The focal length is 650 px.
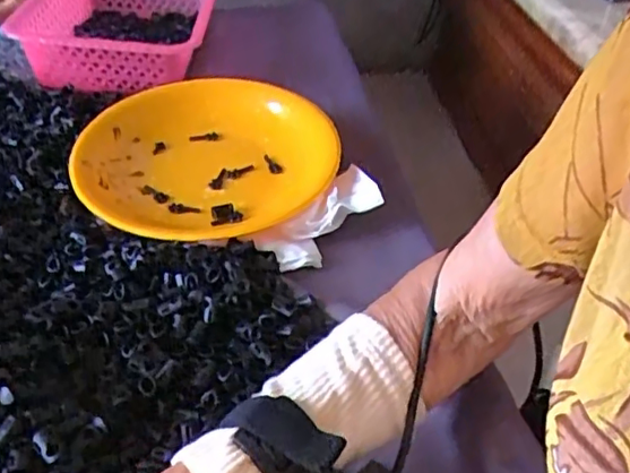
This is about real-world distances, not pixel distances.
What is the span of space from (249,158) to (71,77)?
0.857ft

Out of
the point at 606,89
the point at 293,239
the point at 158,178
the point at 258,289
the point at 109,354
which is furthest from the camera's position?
the point at 158,178

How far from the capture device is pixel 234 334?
0.46 meters

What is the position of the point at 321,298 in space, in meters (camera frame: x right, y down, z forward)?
(0.005, 0.049, 0.511)

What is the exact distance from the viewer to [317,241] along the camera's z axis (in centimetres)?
55.7

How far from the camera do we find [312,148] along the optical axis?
0.64m

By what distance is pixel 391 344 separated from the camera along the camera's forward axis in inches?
13.93

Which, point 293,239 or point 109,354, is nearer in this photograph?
point 109,354

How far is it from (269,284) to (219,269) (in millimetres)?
40

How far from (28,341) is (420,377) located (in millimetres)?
251

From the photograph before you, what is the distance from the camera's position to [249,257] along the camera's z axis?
52.0 centimetres

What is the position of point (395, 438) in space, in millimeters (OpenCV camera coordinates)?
(44, 111, 355)

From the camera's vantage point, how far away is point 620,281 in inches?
10.69

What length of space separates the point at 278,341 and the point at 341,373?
4.88 inches

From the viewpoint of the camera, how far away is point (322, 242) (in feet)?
1.84

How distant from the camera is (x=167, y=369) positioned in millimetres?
422

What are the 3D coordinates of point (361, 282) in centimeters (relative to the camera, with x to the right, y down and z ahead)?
(3.9, 3.9, 54.4)

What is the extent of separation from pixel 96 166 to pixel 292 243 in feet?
0.67

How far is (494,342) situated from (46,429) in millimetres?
266

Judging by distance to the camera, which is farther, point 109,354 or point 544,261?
point 109,354

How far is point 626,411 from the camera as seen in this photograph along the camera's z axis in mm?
260

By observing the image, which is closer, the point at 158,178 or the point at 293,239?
the point at 293,239

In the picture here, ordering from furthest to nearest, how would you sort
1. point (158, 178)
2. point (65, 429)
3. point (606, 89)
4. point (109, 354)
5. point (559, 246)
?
point (158, 178) → point (109, 354) → point (65, 429) → point (559, 246) → point (606, 89)
